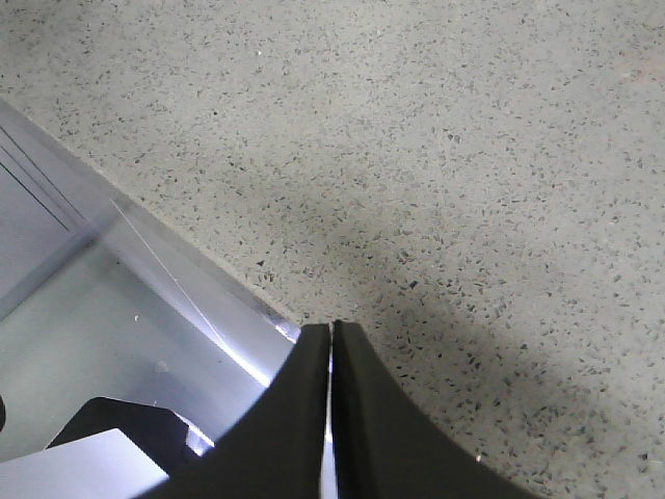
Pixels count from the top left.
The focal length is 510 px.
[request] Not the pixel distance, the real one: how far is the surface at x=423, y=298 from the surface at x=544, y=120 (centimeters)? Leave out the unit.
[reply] 11.5
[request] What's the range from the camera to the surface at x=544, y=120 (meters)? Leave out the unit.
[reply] 0.253
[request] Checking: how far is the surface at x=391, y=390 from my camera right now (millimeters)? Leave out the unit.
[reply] 84
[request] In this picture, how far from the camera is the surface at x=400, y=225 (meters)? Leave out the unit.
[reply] 0.228
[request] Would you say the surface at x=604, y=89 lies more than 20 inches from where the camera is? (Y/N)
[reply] N.
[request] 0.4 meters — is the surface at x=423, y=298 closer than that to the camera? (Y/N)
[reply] Y.
